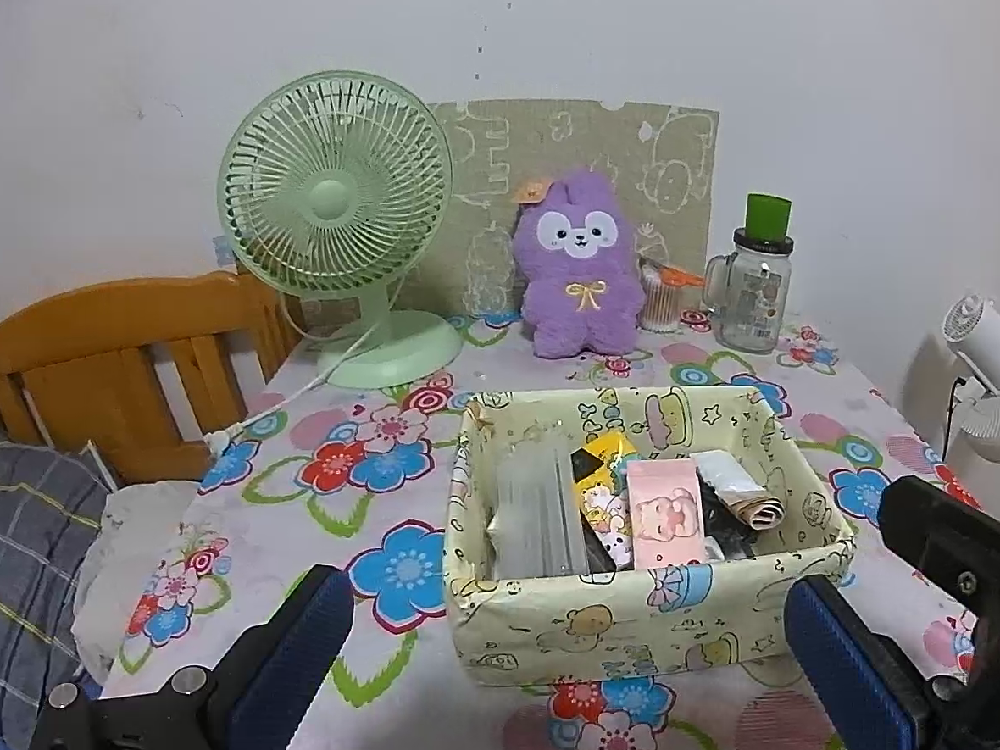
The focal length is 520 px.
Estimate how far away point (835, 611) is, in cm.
8.9
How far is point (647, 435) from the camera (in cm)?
34.4
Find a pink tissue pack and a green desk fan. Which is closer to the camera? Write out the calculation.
Pink tissue pack: pixel (665, 488), depth ≈ 27.3 cm
Green desk fan: pixel (336, 175), depth ≈ 36.2 cm
Compare the depths: 27.3 < 36.2
Closer to the camera: pink tissue pack
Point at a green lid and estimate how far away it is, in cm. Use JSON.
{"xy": [769, 213], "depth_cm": 51.4}
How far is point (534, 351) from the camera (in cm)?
58.9
